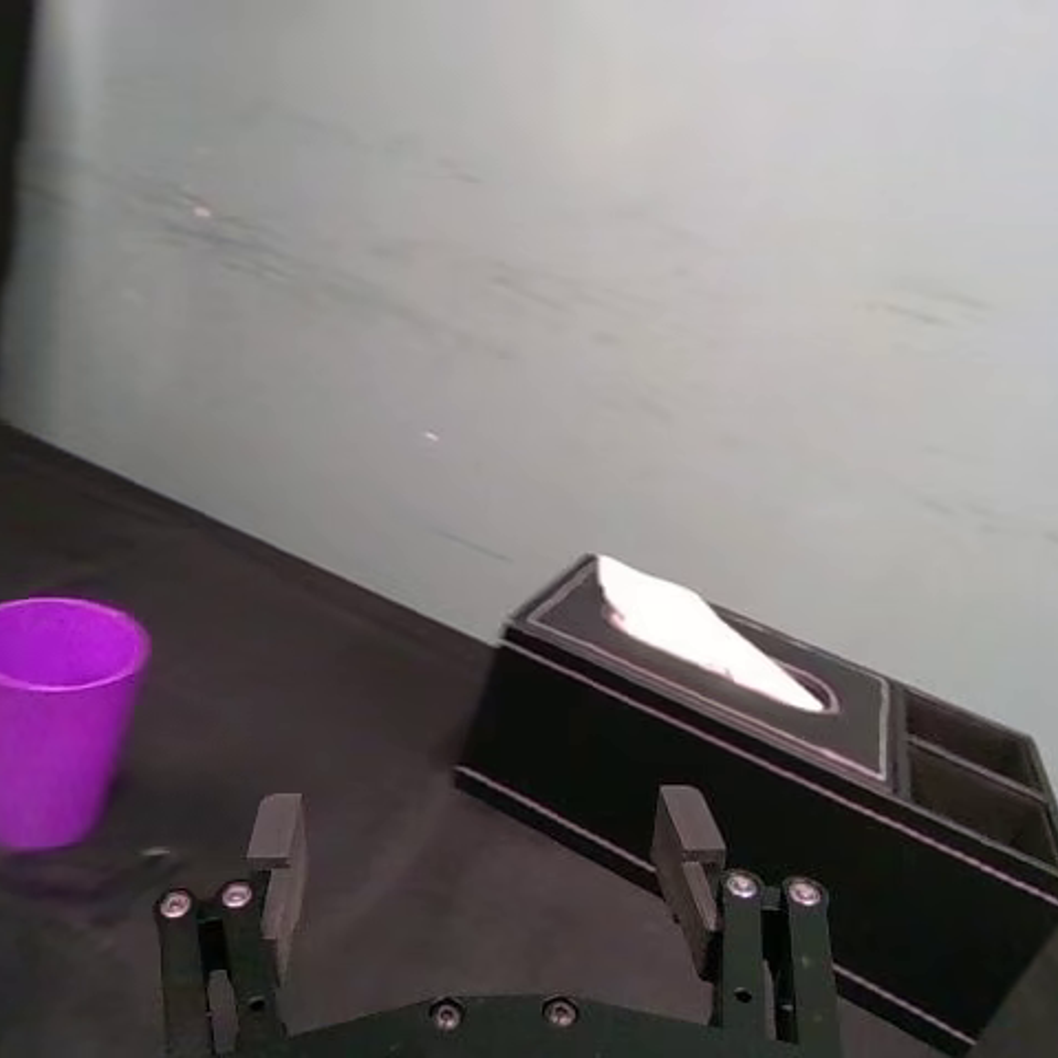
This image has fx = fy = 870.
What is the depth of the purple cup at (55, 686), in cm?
33.6
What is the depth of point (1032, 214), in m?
0.591
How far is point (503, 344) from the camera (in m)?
0.784
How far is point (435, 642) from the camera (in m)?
0.556
